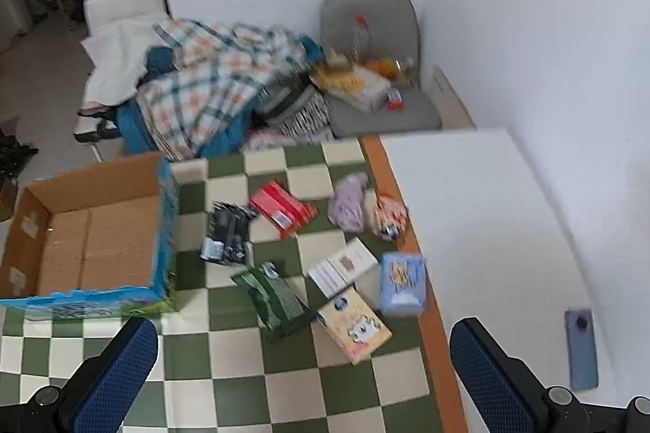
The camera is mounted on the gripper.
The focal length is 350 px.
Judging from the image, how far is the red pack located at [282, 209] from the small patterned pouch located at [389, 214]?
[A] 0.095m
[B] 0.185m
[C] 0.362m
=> B
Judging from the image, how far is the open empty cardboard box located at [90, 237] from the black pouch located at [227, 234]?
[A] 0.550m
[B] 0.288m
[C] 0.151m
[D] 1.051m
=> B
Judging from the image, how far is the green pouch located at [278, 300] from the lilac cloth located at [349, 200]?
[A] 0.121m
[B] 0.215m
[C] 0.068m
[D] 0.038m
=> B
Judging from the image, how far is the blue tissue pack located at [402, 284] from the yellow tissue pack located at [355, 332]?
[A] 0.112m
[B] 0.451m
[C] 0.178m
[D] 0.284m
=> A
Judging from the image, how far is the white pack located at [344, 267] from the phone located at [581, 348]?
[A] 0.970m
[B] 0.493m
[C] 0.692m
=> B
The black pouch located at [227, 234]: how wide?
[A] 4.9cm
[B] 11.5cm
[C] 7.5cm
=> C
